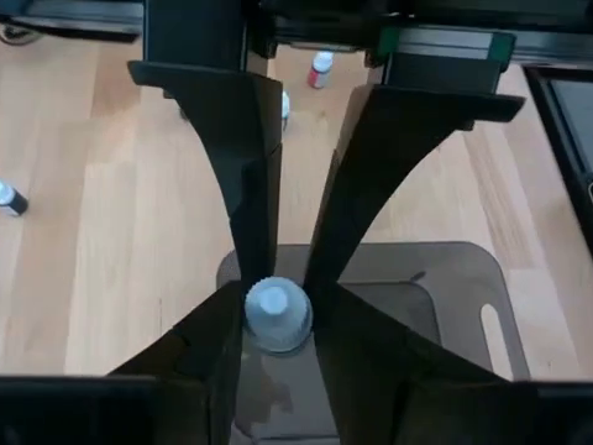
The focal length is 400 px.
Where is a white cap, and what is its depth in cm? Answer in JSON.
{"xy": [278, 308], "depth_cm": 9.3}
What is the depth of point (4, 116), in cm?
39.1
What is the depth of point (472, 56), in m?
0.084
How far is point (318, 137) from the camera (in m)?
0.401
